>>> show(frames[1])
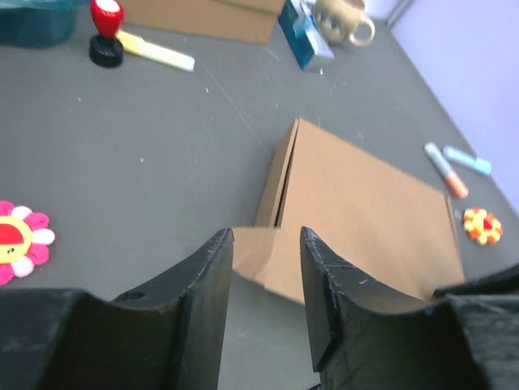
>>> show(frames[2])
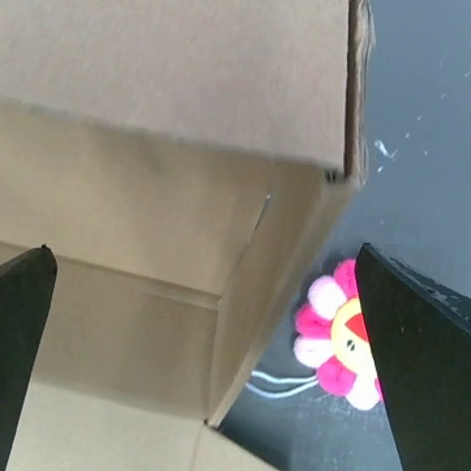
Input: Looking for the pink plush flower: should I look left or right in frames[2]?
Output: right
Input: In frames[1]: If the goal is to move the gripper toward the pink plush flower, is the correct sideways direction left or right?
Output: left
